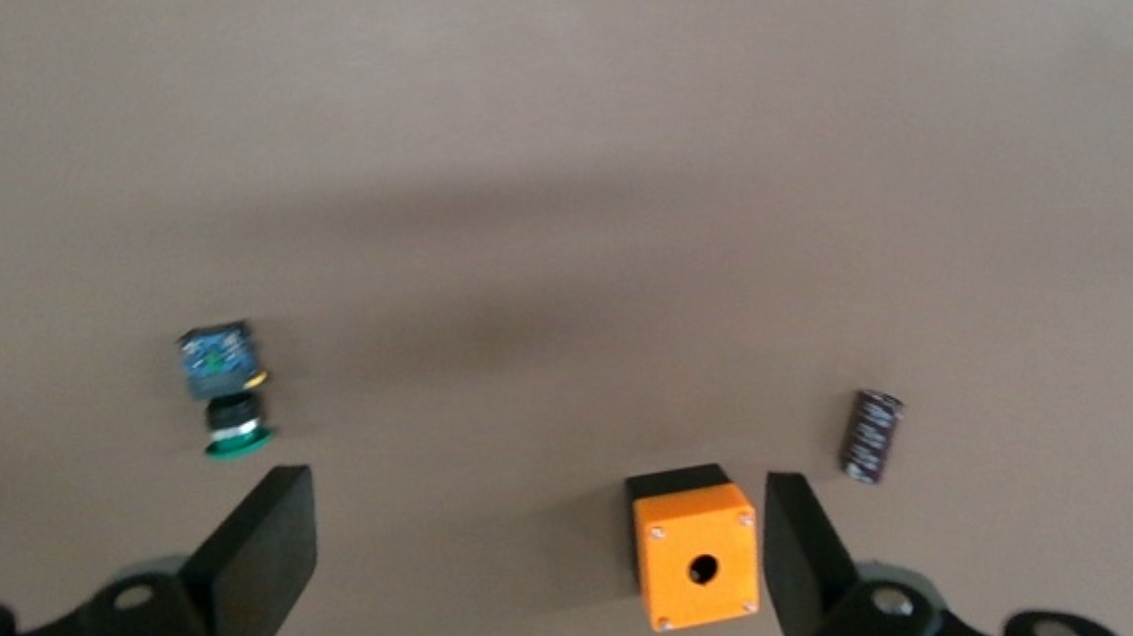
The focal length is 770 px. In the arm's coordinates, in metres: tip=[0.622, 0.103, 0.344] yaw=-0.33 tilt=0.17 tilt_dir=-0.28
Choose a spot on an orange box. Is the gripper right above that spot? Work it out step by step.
Orange box: at (696, 549)
Going straight down, the gripper lands at: (486, 248)
Gap right in the picture ≈ 0.128 m
Gap up in the picture ≈ -0.194 m
Picture right, in the arm's axes = (cos(yaw), sin(yaw)) = (cos(-0.33), sin(-0.33)) = (0.946, -0.324)
Picture up, in the arm's axes = (-sin(yaw), cos(yaw)) = (0.324, 0.946)
Move = gap right · picture right + gap up · picture up = 0.128 · (0.946, -0.324) + (-0.194) · (0.324, 0.946) = (0.058, -0.225) m
Goal = tip + move = (0.622, 0.103) + (0.058, -0.225) = (0.680, -0.122) m
Distance to move = √(0.058² + (-0.225)²) = 0.232 m
Lined up (within 0.02 m)? 0.232 ≥ 0.02, so no
